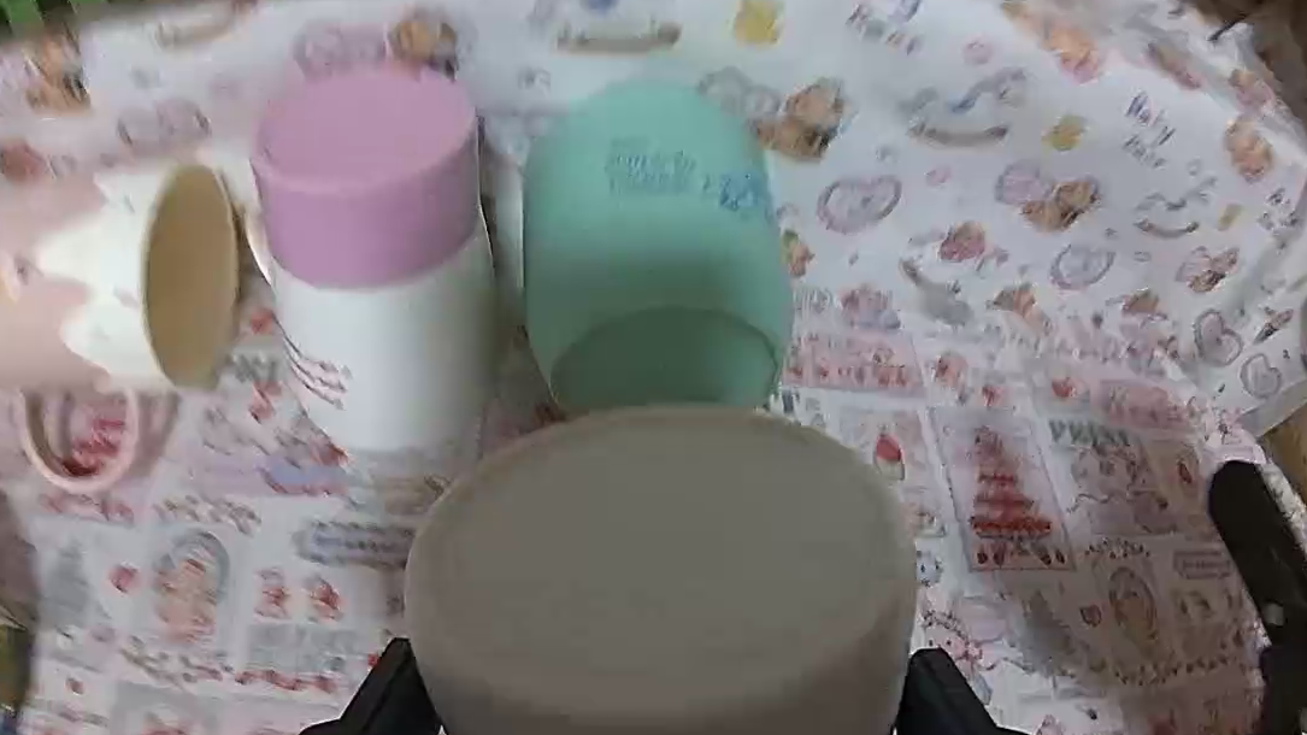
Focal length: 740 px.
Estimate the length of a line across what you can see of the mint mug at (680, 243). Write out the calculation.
Actual size ≈ 8.1 cm
Edges: (523, 250), (782, 240)
Apparent size = √((782 - 523)² + (250 - 240)²) = 259 px
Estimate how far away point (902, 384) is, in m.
0.302
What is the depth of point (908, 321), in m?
0.325
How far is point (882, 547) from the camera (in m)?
0.103
